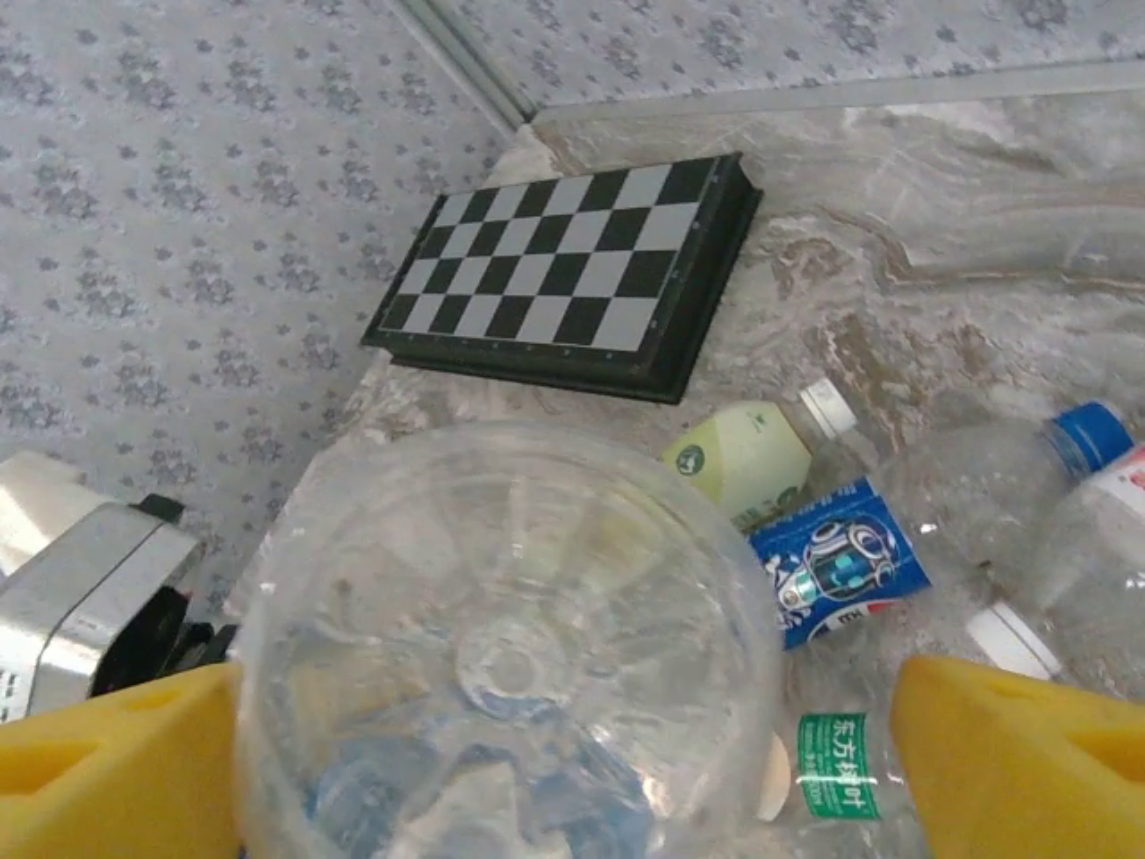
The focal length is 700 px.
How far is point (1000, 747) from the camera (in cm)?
7.1
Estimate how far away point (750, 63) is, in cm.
56.8
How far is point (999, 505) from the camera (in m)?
0.33
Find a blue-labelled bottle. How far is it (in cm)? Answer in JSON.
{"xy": [949, 510], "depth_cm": 34.2}
